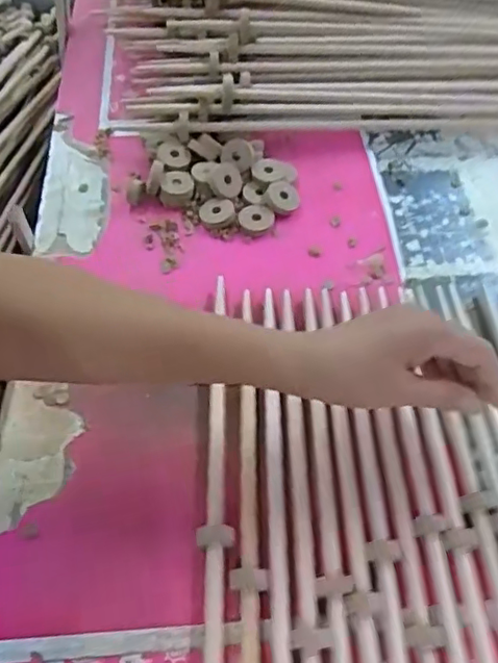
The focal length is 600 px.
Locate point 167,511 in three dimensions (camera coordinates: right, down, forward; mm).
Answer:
(-61, 132, 447)

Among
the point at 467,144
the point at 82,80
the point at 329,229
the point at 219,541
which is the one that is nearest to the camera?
the point at 219,541

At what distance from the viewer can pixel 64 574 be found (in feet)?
1.362

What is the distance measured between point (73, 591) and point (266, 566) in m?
0.131

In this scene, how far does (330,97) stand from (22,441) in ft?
1.574

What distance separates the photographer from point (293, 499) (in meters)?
0.413

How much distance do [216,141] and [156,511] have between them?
0.380 m

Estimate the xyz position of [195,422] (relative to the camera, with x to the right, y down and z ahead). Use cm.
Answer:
(-4.4, 7.3, 49.0)

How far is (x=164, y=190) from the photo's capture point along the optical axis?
605 mm

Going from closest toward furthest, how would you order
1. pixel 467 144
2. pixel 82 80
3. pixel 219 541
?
pixel 219 541 → pixel 467 144 → pixel 82 80

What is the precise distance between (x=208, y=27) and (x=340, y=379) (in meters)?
0.477

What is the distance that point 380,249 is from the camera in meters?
0.584

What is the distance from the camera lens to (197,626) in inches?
15.70

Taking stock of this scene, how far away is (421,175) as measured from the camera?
0.653 metres

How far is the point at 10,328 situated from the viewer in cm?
35.2

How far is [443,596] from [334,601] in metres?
0.075

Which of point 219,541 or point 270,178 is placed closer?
point 219,541

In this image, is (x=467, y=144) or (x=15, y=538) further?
(x=467, y=144)

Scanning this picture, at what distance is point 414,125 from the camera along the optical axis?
2.210 feet

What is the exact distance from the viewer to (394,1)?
0.706 m

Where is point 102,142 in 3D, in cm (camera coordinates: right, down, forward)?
(-16.4, -21.2, 66.7)

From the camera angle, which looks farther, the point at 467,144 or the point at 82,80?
the point at 82,80

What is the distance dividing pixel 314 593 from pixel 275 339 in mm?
166
